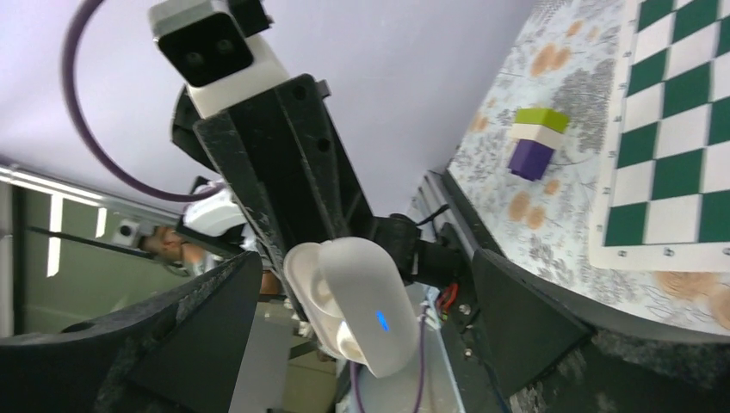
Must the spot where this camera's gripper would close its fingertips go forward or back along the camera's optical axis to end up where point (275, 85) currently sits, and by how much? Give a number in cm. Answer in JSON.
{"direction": "forward", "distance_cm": 7.5}

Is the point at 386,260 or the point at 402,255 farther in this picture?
the point at 402,255

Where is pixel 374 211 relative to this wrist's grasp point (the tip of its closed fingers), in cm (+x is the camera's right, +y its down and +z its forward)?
(1.4, -1.7, 71.3)

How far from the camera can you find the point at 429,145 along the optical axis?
795 millimetres

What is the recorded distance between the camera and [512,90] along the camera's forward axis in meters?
0.575

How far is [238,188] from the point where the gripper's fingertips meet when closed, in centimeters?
9.1

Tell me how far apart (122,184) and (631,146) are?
0.897 meters

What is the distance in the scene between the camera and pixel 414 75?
28.56 inches

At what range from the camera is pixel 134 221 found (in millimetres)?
810

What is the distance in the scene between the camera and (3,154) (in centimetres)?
75.3

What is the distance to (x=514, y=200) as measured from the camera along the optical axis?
483 millimetres

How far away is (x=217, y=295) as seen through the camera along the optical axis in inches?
4.17

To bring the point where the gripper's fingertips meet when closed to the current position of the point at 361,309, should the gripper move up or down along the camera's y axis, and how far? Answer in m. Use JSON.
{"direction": "down", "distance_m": 0.020}

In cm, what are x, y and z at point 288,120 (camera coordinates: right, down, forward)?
(-4.4, -5.0, 20.7)

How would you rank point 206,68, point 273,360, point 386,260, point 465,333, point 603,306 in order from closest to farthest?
point 603,306 → point 386,260 → point 206,68 → point 465,333 → point 273,360

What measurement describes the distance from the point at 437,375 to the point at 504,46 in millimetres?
572

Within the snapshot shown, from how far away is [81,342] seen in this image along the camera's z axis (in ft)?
0.195

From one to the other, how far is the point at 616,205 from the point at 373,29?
0.529 metres

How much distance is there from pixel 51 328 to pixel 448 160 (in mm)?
3560

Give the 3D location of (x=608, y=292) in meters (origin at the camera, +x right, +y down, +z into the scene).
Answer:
(0.203, 0.069, 0.313)

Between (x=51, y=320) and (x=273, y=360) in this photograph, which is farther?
(x=51, y=320)

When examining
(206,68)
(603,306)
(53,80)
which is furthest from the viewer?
(53,80)

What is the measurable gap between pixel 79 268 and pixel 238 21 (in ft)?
10.932

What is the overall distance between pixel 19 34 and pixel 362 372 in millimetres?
915

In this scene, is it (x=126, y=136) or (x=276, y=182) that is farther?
(x=126, y=136)

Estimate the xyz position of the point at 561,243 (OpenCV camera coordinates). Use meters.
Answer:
(0.198, 0.034, 0.380)

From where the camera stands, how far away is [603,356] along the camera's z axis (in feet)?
0.217
